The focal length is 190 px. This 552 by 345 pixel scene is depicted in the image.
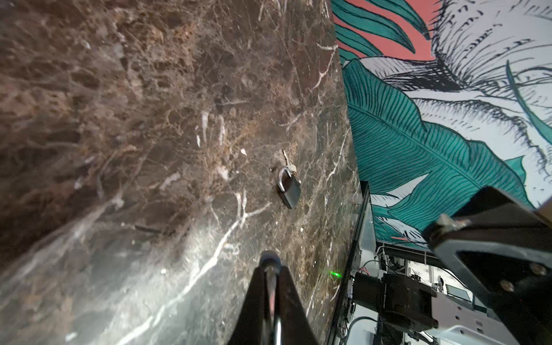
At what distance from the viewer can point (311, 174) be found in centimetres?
31.4

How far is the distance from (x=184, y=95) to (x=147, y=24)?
0.143 feet

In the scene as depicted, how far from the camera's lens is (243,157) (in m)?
0.192

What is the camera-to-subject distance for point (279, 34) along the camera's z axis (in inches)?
9.41

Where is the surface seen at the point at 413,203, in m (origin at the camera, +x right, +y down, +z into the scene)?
(0.450, 0.110, 0.605)

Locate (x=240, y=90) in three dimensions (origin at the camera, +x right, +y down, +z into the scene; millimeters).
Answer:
(-29, -68, 188)

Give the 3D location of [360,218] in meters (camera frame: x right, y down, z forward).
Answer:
(0.271, 0.147, 0.578)

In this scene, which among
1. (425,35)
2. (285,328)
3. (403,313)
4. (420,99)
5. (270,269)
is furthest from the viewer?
(420,99)

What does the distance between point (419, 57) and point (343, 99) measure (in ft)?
0.569

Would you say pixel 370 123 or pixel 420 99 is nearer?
pixel 420 99

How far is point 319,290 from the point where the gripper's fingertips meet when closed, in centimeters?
30.4

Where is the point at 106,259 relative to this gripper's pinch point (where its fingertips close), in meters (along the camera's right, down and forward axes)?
(-0.090, -0.002, 0.013)

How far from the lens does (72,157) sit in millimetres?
97

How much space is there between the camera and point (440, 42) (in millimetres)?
387

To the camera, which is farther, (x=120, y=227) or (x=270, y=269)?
(x=120, y=227)

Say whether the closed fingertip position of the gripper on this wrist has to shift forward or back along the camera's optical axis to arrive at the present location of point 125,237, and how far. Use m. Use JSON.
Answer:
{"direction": "forward", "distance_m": 0.020}

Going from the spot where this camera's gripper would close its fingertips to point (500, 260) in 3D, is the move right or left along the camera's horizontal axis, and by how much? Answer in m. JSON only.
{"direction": "right", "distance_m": 0.171}

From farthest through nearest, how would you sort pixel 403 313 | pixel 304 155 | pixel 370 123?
pixel 370 123
pixel 403 313
pixel 304 155

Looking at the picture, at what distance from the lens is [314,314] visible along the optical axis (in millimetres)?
325

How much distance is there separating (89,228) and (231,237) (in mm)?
102

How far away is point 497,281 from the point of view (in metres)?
0.141

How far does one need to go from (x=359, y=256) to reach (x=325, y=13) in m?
0.537

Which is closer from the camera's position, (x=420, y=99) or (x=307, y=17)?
(x=307, y=17)

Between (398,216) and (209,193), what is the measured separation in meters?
0.712

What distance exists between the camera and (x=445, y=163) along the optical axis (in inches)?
19.59

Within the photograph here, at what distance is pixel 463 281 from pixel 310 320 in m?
0.240

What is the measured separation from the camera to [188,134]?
145mm
